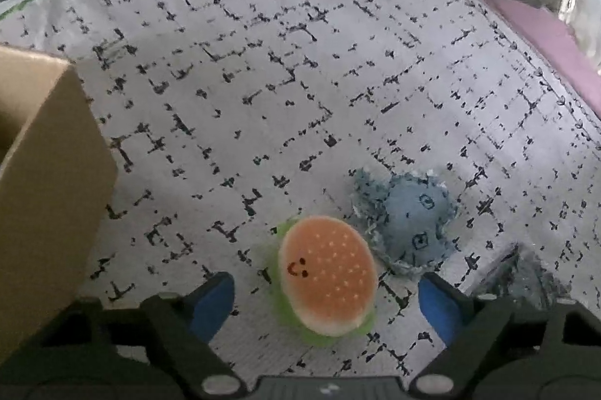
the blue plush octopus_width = 57 mm
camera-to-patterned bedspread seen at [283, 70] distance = 243 mm
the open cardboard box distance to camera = 85 mm
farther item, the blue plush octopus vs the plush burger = The blue plush octopus
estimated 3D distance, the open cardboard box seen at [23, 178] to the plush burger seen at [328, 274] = 128 mm
